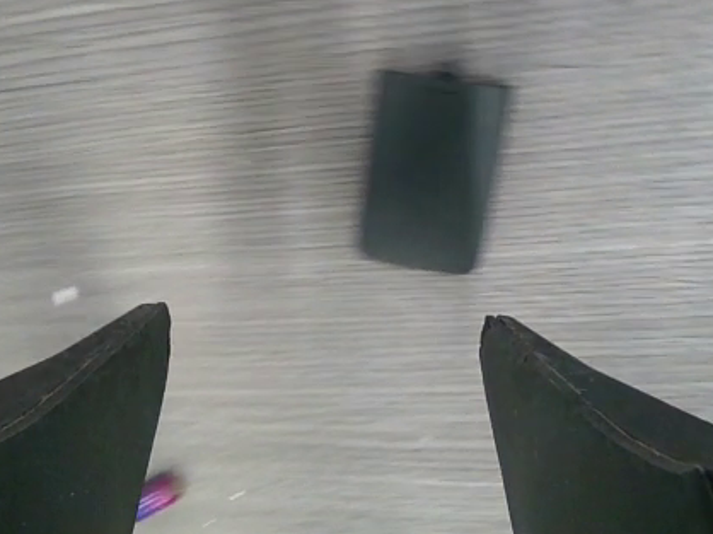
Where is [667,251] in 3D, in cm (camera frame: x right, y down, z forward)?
(9.0, -0.5, 19.6)

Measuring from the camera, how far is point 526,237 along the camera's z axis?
0.656ft

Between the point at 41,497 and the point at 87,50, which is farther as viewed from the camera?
the point at 87,50

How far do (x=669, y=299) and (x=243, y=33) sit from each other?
0.148 m

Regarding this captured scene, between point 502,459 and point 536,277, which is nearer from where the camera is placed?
point 502,459

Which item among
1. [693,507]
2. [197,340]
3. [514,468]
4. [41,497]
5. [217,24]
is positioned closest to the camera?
[693,507]

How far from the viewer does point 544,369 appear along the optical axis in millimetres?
109

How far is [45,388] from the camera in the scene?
0.096 meters

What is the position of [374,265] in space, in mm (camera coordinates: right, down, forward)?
(5, -1, 210)

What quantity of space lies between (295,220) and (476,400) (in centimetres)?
8.4

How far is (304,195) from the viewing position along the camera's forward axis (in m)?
0.204

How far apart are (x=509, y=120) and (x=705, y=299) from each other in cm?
8.0

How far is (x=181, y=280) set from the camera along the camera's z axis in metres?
0.220

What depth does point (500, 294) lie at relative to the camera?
20.8 cm

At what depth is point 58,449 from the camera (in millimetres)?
92

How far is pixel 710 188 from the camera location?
18.8 centimetres

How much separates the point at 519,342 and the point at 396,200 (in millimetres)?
81

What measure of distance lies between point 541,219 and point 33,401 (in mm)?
149

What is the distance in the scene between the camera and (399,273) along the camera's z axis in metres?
0.209

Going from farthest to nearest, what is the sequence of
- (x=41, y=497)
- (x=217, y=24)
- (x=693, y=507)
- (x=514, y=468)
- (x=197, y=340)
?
1. (x=197, y=340)
2. (x=217, y=24)
3. (x=514, y=468)
4. (x=41, y=497)
5. (x=693, y=507)

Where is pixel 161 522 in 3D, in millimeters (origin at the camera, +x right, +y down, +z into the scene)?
(-76, 100, 260)

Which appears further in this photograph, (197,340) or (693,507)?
(197,340)

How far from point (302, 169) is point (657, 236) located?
0.346 ft
